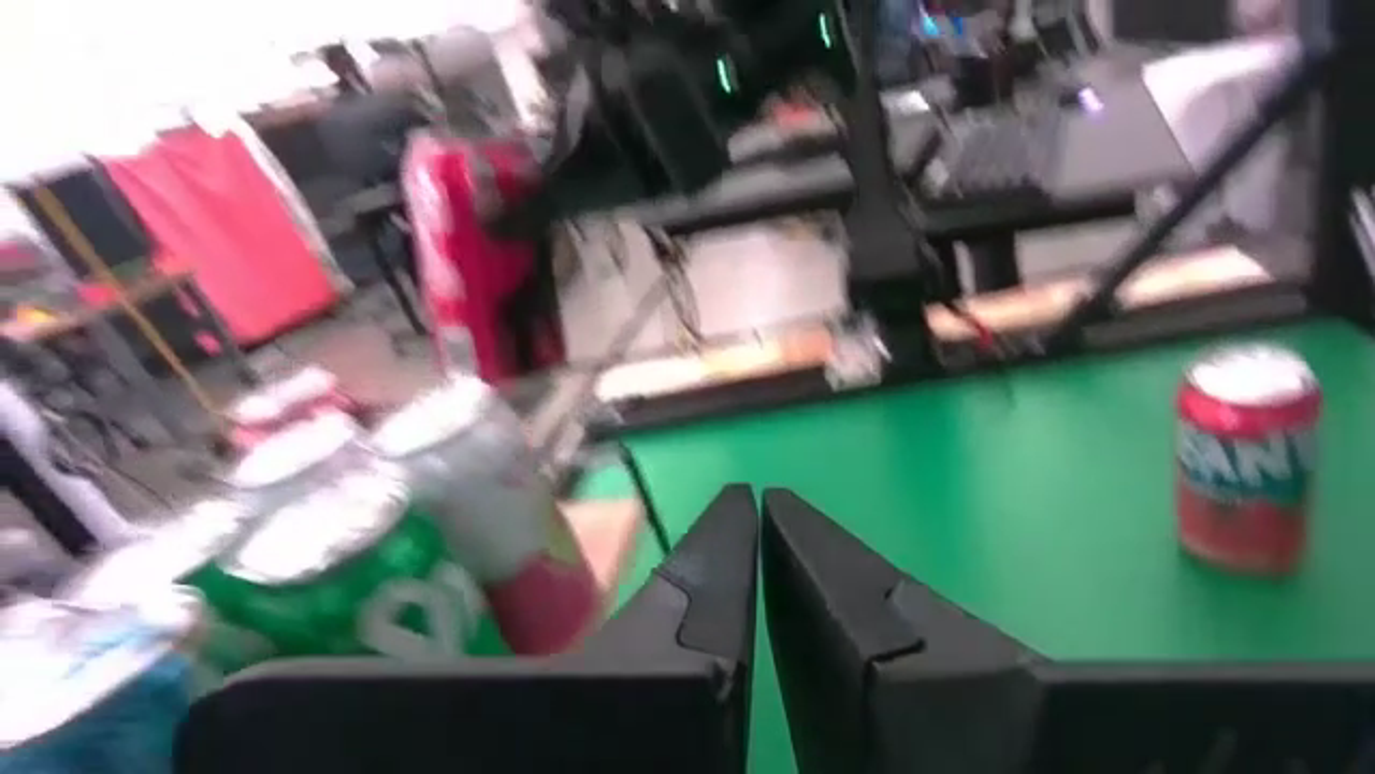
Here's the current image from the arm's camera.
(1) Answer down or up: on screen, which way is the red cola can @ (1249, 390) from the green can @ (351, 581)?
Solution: up
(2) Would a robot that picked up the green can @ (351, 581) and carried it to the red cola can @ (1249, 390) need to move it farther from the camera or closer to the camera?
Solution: farther
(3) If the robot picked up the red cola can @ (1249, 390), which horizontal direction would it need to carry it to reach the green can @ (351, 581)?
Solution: left
